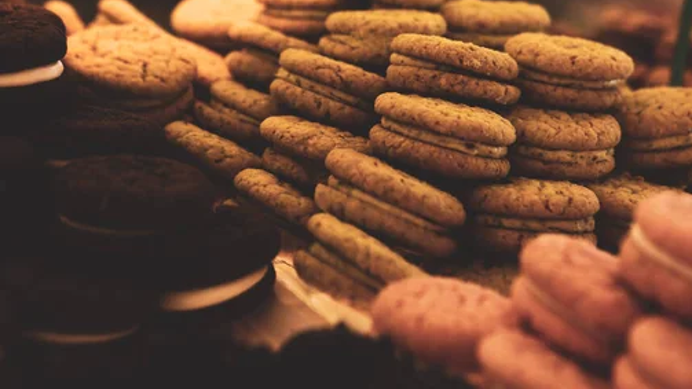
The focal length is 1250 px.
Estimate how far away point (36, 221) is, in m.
0.49
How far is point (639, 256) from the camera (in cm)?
42.7
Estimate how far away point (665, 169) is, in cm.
63.8
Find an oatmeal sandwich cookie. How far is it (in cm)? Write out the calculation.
Pixel: (390, 204)
Endpoints: (326, 167), (454, 241)
Apparent size = sqrt((454 - 326)^2 + (241 - 167)^2) = 148 px
True size ≈ 6.4 cm
Distance from the camera = focal length * true size / apparent size = 1250 * 6.4 / 148 = 54.1 cm
